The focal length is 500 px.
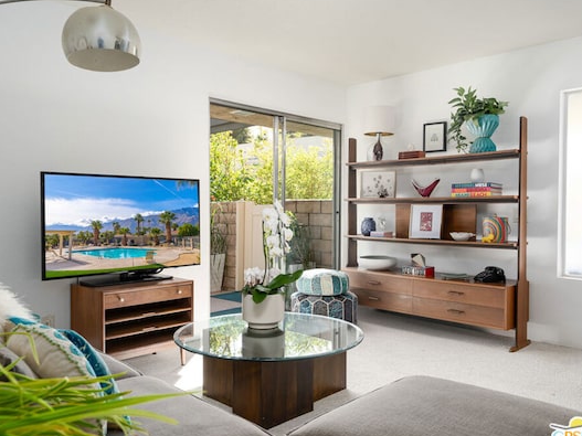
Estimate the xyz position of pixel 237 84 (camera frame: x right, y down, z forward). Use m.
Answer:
(-0.49, -1.23, 4.66)

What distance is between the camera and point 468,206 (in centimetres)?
463

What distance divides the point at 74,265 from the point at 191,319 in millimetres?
926

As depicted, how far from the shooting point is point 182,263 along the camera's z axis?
3.98 meters

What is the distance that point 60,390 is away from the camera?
503 mm

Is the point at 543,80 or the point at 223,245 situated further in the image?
the point at 223,245

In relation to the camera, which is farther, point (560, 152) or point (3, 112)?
point (560, 152)

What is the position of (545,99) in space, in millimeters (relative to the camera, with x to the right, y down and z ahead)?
(2150, -1000, 4227)

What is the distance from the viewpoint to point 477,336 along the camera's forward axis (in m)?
4.44

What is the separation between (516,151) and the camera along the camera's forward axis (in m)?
4.03

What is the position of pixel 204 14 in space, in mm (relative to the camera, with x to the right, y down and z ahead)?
(-628, -1482, 3682)

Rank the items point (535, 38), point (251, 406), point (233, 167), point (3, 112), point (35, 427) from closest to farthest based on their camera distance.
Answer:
1. point (35, 427)
2. point (251, 406)
3. point (3, 112)
4. point (535, 38)
5. point (233, 167)

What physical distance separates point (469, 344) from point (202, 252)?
7.89ft

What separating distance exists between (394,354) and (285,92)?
2768mm

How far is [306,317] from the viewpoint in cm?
321

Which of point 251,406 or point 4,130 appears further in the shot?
point 4,130

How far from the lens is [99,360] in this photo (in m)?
1.54

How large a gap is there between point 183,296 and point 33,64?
75.1 inches

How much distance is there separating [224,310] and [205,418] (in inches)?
137

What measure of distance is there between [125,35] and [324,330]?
1839 millimetres

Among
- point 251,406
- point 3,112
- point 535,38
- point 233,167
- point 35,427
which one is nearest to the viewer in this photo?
point 35,427

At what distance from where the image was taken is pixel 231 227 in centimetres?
528

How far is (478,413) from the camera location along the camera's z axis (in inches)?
65.7
